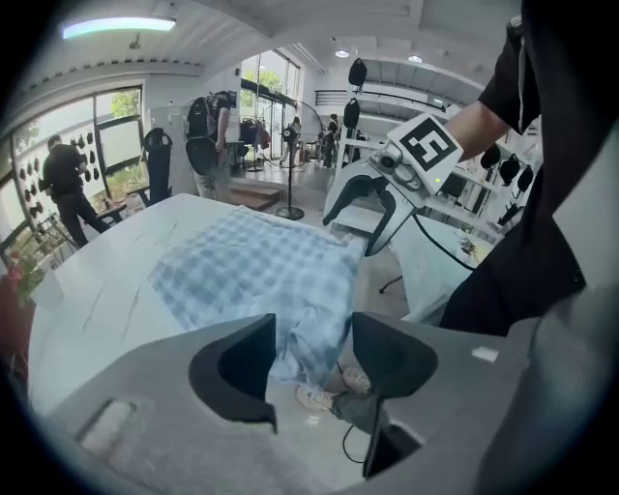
[INFO] point column 206, row 263 to point column 188, row 302 dist (feet): 0.2
[INFO] farther target (point column 279, row 192, point column 324, row 110): point column 324, row 110
[INFO] 3D dist point column 324, row 110 to point column 279, row 192 (feet): 20.3
[INFO] more distant of point column 363, row 296 / point column 311, row 199: point column 311, row 199
[INFO] shallower of point column 206, row 263 and point column 311, row 118: point column 206, row 263
[INFO] distance from point column 311, row 118 to point column 363, row 296 (feet): 22.6
